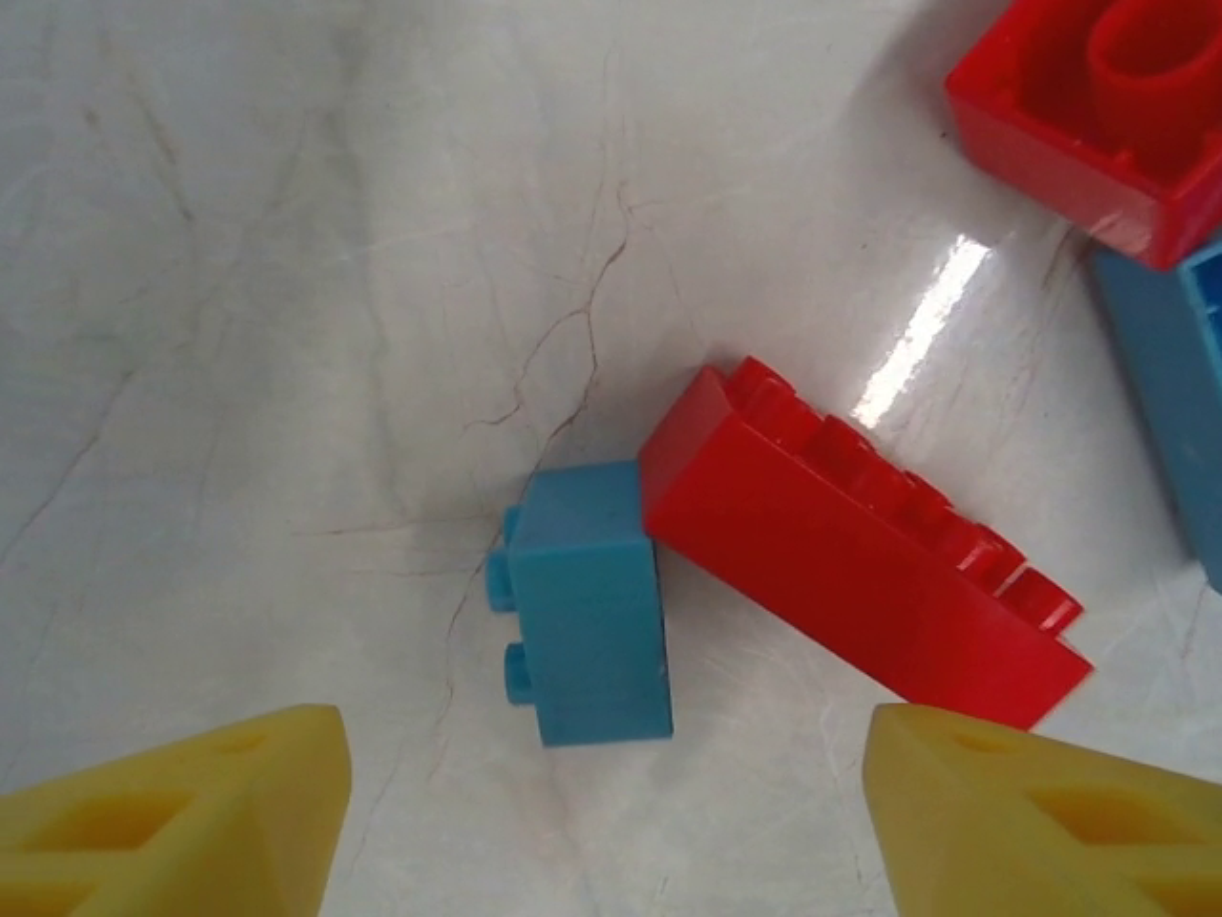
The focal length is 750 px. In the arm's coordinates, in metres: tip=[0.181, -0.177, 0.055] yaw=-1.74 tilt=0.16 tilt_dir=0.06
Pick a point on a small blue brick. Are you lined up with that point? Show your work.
Small blue brick: at (575, 568)
Going straight down, the gripper lands at: (608, 689)
Error right in the image ≈ -0.004 m
Error up in the image ≈ 0.019 m
Image right, in the arm's axes = (cos(yaw), sin(yaw)) = (cos(-1.74), sin(-1.74)) = (-0.168, -0.986)
Image up, in the arm's axes = (-sin(yaw), cos(yaw)) = (0.986, -0.168)
Move = error right × image right + error up × image up = -0.004 × (-0.168, -0.986) + 0.019 × (0.986, -0.168) = (0.019, 0.001) m
Target = tip + move = (0.181, -0.177) + (0.019, 0.001) = (0.200, -0.176) m
Distance to move = √(0.019² + 0.001²) = 0.019 m
Lined up (within 0.02 m)? 0.019 < 0.02, so yes
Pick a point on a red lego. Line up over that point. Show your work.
Red lego: at (1083, 100)
Going straight down, the gripper lands at: (608, 689)
Error right in the image ≈ 0.055 m
Error up in the image ≈ 0.075 m
Image right, in the arm's axes = (cos(yaw), sin(yaw)) = (cos(-1.74), sin(-1.74)) = (-0.168, -0.986)
Image up, in the arm's axes = (-sin(yaw), cos(yaw)) = (0.986, -0.168)
Move = error right × image right + error up × image up = 0.055 × (-0.168, -0.986) + 0.075 × (0.986, -0.168) = (0.065, -0.067) m
Target = tip + move = (0.181, -0.177) + (0.065, -0.067) = (0.246, -0.244) m
Distance to move = √(0.065² + (-0.067)²) = 0.093 m
Lined up to begin with (within 0.02 m)? 0.093 ≥ 0.02, so no
